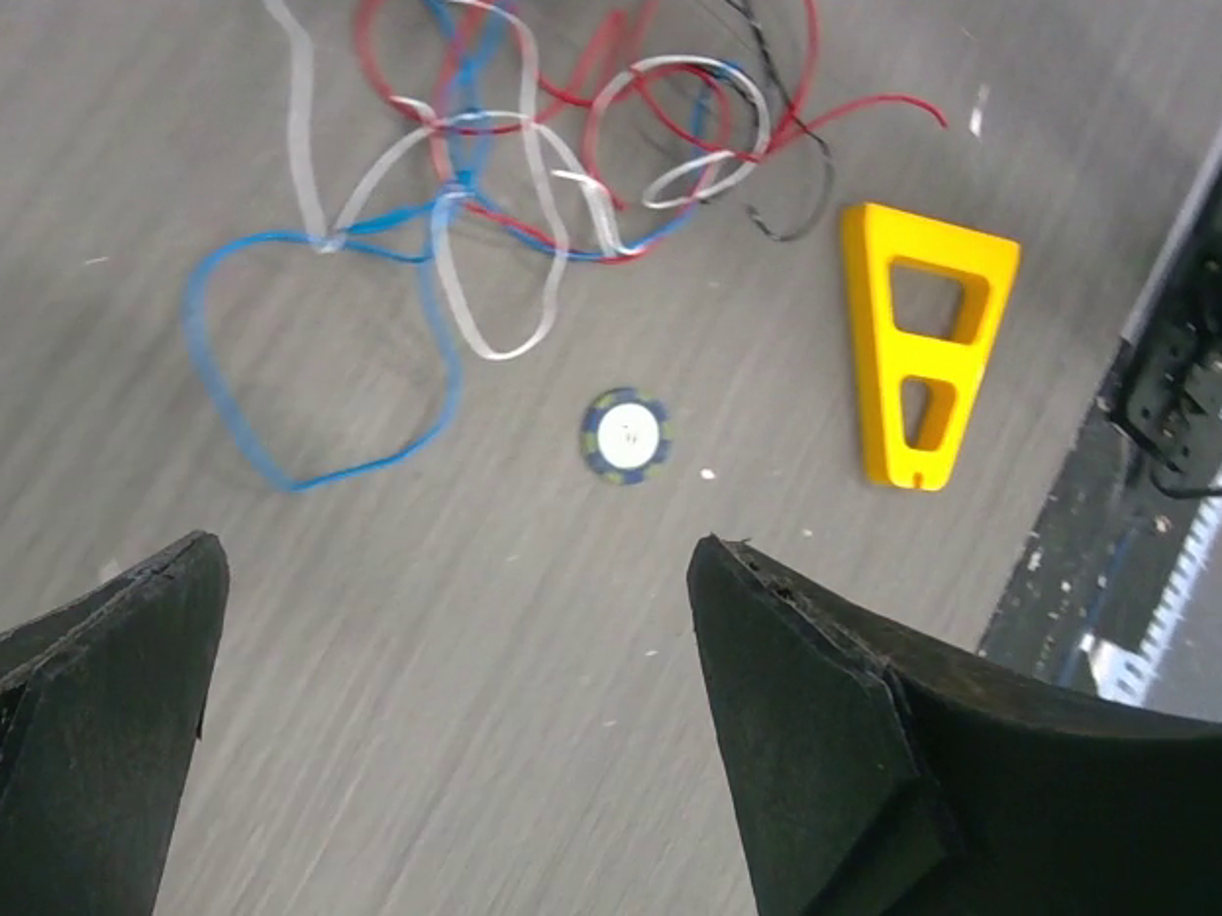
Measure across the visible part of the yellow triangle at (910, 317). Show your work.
Actual span ≈ 12.1 cm
Opposite edges: (868, 473), (937, 220)
Apparent span = √((937 - 868)² + (473 - 220)²) = 262 px
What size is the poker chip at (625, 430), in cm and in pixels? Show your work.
Actual span ≈ 4.0 cm
Opposite edges: (625, 387), (625, 483)
Apparent span = 483 - 387 = 96 px
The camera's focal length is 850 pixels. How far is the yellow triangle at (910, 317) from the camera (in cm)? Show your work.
Distance = focal length · actual span / apparent span = 850 · 12.1 / 262 = 39.3 cm
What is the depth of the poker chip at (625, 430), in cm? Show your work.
Distance = focal length · actual span / apparent span = 850 · 4.0 / 96 = 35.4 cm
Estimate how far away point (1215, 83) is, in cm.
47.7
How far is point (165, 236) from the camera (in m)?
0.288
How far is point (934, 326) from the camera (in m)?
0.411
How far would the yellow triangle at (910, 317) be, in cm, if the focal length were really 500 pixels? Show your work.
Distance = focal length · actual span / apparent span = 500 · 12.1 / 262 = 23.1 cm
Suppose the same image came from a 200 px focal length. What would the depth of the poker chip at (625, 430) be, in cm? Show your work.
Distance = focal length · actual span / apparent span = 200 · 4.0 / 96 = 8.3 cm
